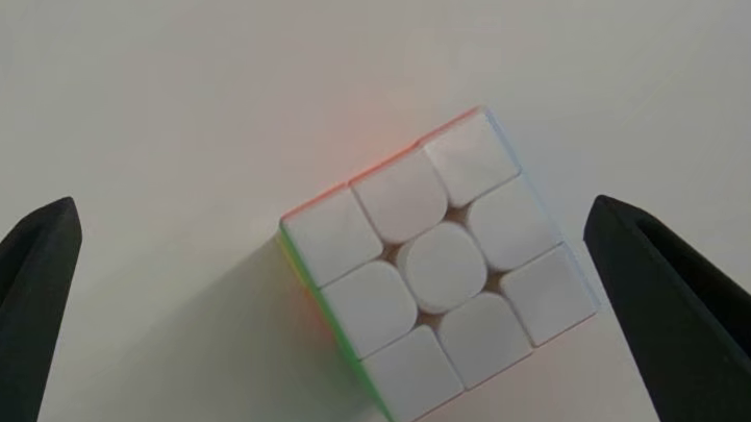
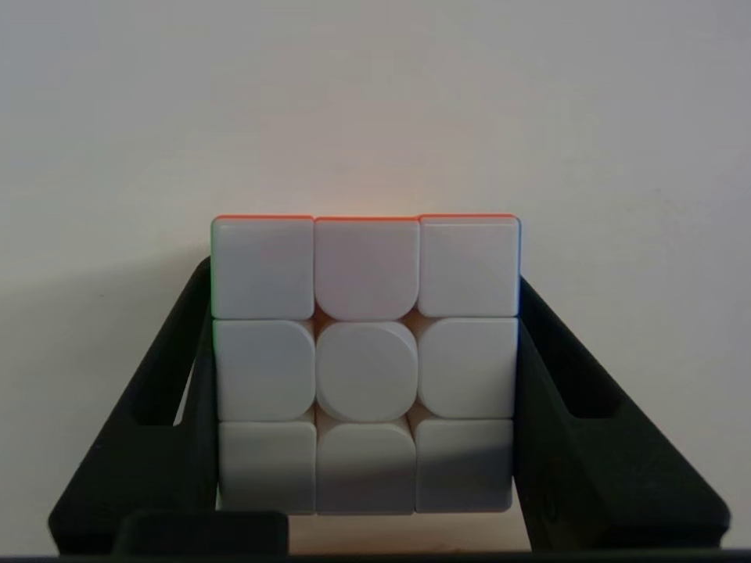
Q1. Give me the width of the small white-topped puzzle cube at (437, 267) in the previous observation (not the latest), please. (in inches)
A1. roughly 2 inches

